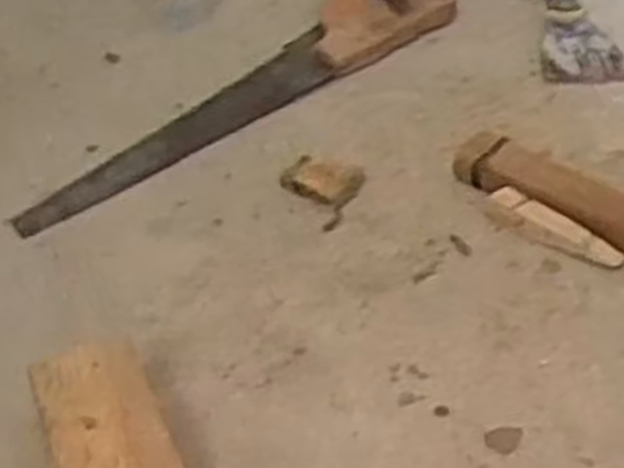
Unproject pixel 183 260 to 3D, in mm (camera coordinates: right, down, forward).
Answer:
(-84, 17, 696)

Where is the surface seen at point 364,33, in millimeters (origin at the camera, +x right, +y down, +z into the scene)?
(43, -165, 872)

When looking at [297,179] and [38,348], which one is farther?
[297,179]

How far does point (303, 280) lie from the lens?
0.677 meters

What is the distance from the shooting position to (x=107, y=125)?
810 mm

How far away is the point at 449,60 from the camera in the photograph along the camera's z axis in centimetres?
89.3

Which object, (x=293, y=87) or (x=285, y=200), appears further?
(x=293, y=87)

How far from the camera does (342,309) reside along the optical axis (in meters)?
0.662

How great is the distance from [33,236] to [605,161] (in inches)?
16.09

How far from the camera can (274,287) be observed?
675 mm

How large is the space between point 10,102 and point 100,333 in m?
0.241

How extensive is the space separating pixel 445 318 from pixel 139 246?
0.681 feet

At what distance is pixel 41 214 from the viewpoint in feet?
2.410

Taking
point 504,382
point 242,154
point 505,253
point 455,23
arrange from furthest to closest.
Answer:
point 455,23 > point 242,154 > point 505,253 > point 504,382

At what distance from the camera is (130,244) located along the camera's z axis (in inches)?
27.90

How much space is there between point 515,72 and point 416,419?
376 mm

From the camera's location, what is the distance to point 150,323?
65.6 centimetres

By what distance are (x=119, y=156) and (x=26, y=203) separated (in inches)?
3.13

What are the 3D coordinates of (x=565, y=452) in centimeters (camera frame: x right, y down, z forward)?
(13.8, 11.9, 57.9)

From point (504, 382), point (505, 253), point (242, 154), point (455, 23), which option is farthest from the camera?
point (455, 23)

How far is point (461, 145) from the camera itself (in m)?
0.768

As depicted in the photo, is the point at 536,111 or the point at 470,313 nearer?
the point at 470,313

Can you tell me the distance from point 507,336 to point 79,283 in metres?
0.270
